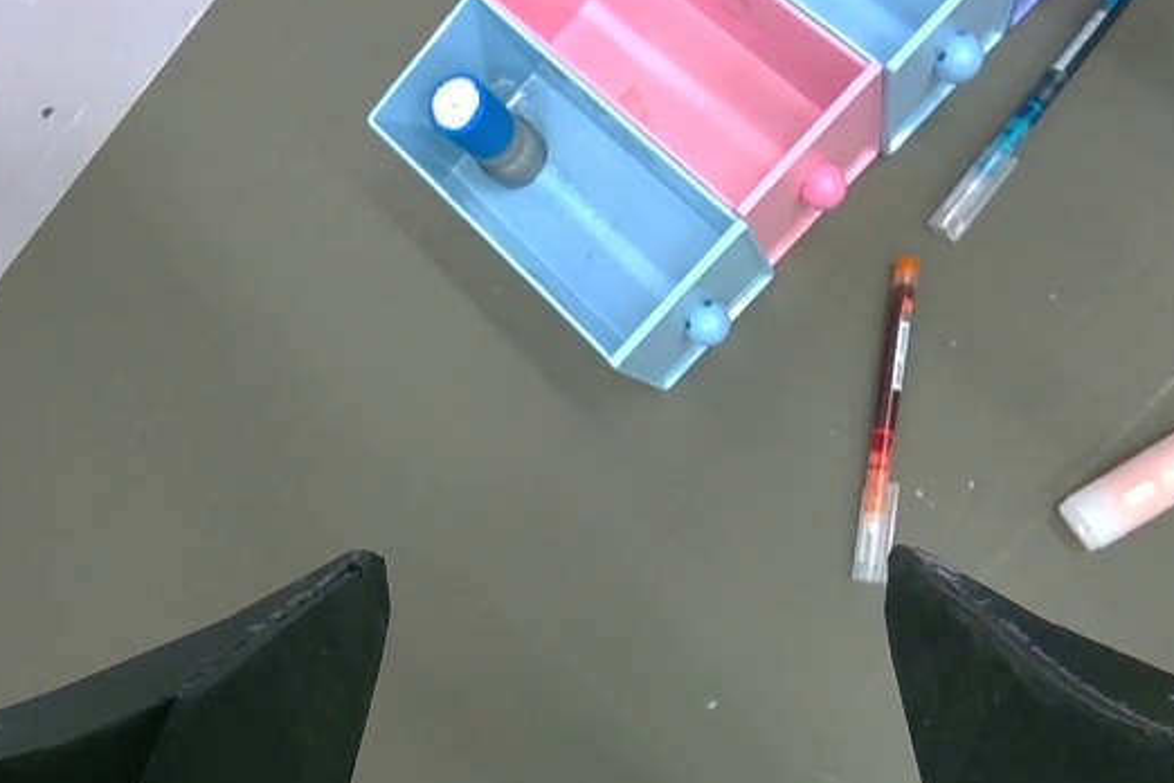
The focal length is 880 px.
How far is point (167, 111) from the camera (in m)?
0.506
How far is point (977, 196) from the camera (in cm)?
38.0
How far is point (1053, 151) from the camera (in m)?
0.376
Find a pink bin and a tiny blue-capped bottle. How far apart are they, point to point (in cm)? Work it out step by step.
Pink bin: pixel (732, 79), depth ≈ 41.3 cm
Tiny blue-capped bottle: pixel (471, 118), depth ≈ 37.6 cm
Offset in the image plane ≈ 12.1 cm
Depth offset = 41.3 - 37.6 = 3.7 cm
Straight-line distance = √(offset in the image plane² + depth offset²) = √(12.1² + 3.7²) = 12.7 cm
